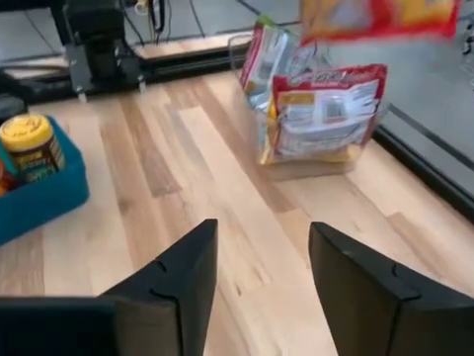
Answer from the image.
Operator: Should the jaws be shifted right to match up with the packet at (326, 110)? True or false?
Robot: true
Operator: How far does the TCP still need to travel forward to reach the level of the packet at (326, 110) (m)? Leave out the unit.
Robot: 0.28
